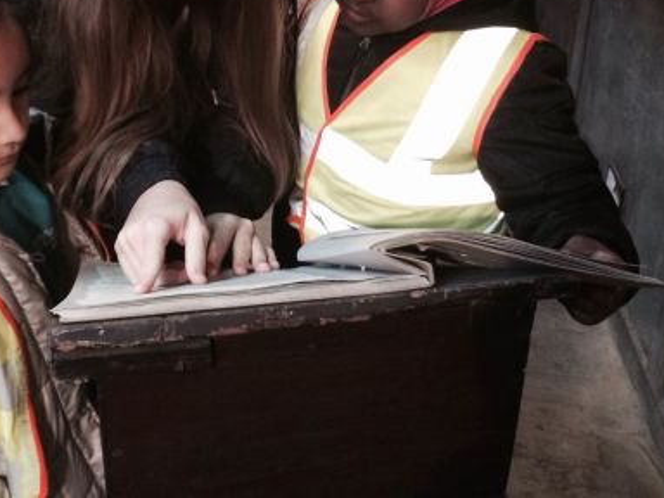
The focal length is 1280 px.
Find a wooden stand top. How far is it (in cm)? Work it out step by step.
Position in the image: (284, 315)
Edge pixels: (51, 357), (569, 279)
Size in pixels = sqrt((569 - 51)^2 + (357 - 279)^2) = 524 px
Physical size ≈ 45.7 cm
Depth = focal length * physical size / size in pixels = 1280 * 45.7 / 524 = 111.6 cm
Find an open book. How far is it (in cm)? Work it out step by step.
Position in the image: (334, 272)
Edge pixels: (54, 308), (661, 282)
Size in pixels = sqrt((661 - 54)^2 + (308 - 282)^2) = 608 px
Physical size ≈ 54.0 cm
Depth = focal length * physical size / size in pixels = 1280 * 54.0 / 608 = 113.7 cm
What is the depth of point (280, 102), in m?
1.656
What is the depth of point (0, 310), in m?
1.351
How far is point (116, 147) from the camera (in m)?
1.586
